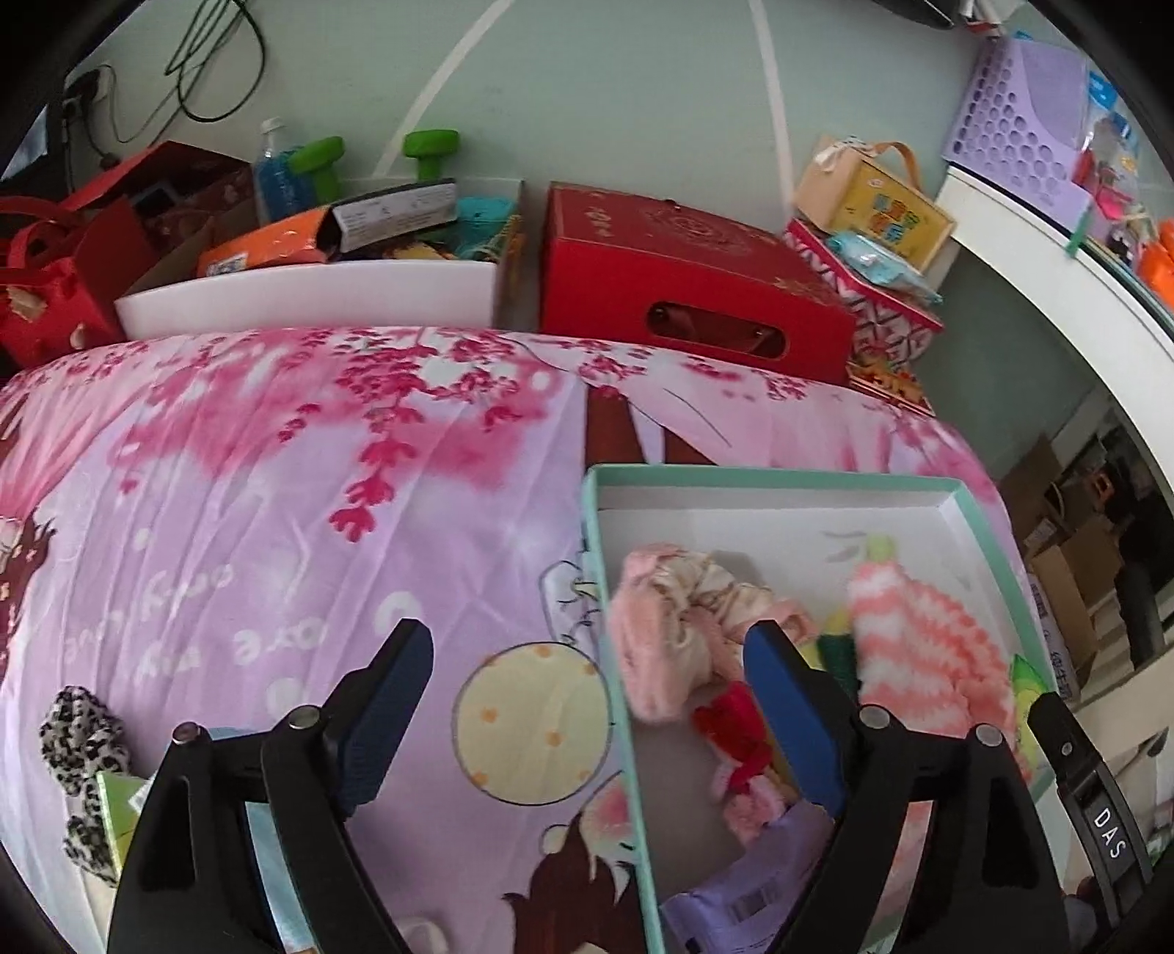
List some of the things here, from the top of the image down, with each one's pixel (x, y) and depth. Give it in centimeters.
1. green dumbbell: [429, 147], 38.2 cm
2. orange box: [313, 235], 24.2 cm
3. red cardboard box: [619, 266], 34.7 cm
4. white cardboard box: [381, 293], 28.9 cm
5. red cardboard box: [890, 321], 44.6 cm
6. pink scrunchie: [678, 621], 14.5 cm
7. pink striped fuzzy sock: [922, 658], 12.9 cm
8. red fabric toy: [733, 723], 14.6 cm

